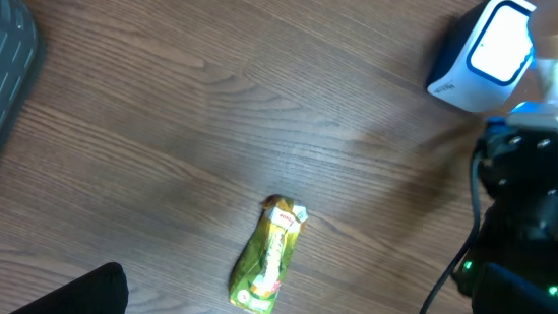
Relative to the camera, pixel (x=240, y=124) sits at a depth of 0.417 m.
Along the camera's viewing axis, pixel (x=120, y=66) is 0.397 m out.
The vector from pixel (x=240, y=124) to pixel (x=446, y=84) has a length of 0.267 m.
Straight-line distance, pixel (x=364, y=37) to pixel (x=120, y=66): 0.307 m.
